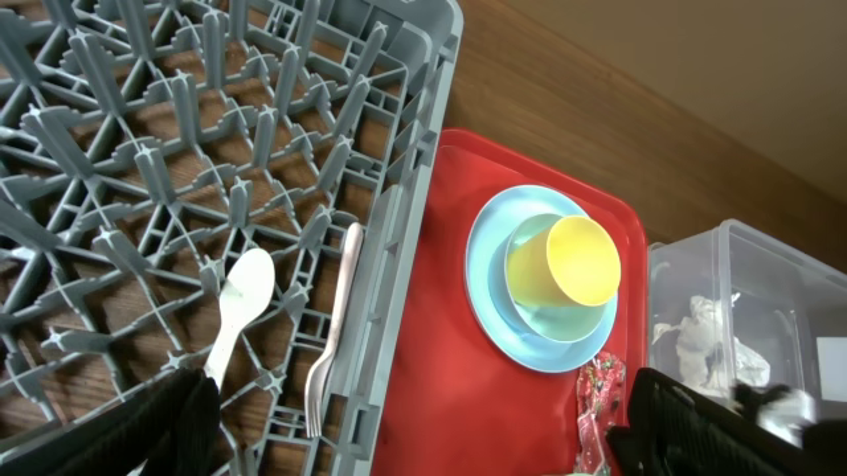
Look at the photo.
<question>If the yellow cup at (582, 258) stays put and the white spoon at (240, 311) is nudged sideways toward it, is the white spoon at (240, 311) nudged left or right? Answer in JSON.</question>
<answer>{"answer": "right"}</answer>
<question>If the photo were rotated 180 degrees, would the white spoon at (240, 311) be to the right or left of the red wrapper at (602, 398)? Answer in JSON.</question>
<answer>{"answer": "right"}</answer>
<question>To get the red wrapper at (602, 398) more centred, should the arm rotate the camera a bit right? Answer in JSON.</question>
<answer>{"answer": "yes"}</answer>
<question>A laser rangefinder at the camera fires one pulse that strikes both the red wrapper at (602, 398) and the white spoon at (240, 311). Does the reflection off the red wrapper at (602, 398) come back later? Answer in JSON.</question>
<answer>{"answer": "yes"}</answer>
